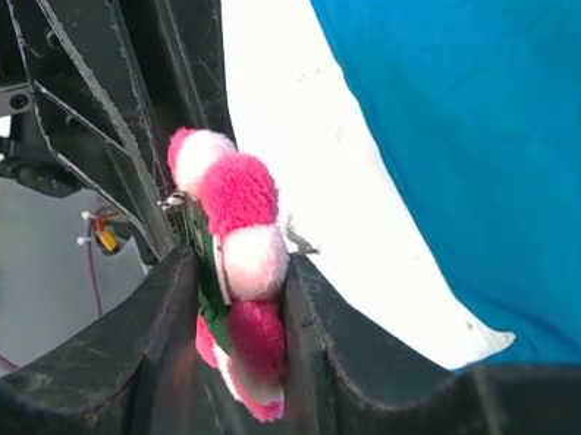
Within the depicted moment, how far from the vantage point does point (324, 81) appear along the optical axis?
0.455 meters

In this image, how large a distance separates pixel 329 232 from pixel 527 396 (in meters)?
0.398

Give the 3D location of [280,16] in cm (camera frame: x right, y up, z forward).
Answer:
(-0.8, 15.9, 49.8)

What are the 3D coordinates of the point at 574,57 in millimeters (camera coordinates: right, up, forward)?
(143, 81, 327)

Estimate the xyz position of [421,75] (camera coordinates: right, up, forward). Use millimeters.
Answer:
(80, 88, 392)

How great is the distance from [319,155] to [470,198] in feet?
0.408

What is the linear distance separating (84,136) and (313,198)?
0.264 meters

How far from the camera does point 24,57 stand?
0.178 m

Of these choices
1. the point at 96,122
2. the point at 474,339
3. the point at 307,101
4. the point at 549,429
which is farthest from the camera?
the point at 307,101

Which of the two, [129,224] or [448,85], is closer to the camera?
[448,85]

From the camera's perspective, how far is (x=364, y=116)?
1.382ft

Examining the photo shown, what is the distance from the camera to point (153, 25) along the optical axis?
16.4cm

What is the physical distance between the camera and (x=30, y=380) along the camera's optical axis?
0.237 ft

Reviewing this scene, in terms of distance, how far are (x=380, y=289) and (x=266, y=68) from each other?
0.684 feet

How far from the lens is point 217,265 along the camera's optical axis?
12.8 cm

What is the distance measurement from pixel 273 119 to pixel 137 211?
316mm

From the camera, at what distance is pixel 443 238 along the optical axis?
1.200 ft

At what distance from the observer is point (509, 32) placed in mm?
354

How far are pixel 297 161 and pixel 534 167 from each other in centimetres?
17.7

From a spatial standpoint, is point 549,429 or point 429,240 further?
point 429,240

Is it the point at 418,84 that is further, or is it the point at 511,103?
the point at 418,84

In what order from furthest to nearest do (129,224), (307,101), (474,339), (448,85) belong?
(129,224)
(307,101)
(448,85)
(474,339)

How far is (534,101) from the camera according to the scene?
0.339 m
